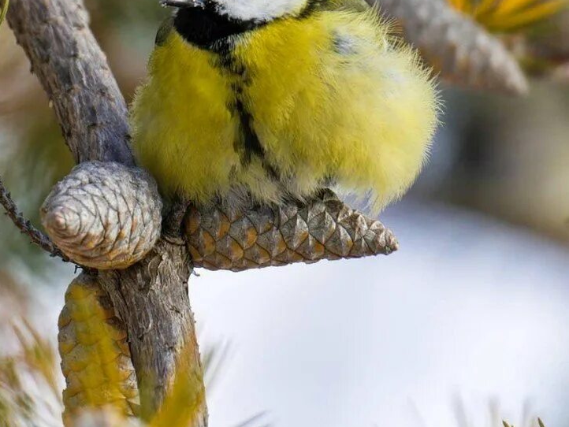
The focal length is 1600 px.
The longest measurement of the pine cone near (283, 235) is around 5.0 cm.
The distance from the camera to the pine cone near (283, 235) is 39.5 cm.
